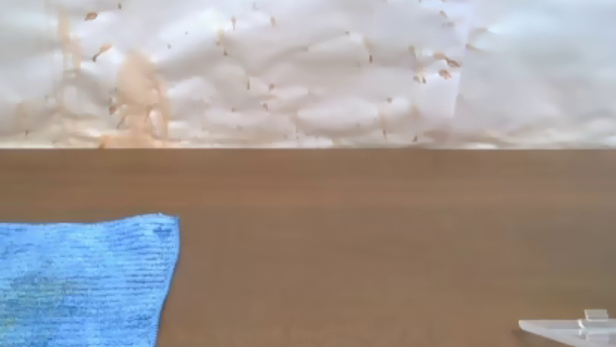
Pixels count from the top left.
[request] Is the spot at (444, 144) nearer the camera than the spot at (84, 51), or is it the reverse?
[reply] the spot at (84, 51)
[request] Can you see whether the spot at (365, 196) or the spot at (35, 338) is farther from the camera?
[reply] the spot at (365, 196)
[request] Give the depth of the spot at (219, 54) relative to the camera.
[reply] 57.6 centimeters
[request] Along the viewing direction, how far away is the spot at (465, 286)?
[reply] 40.1 centimeters
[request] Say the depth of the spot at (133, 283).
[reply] 36.2 centimeters
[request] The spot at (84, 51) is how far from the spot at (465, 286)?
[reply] 47.8 centimeters
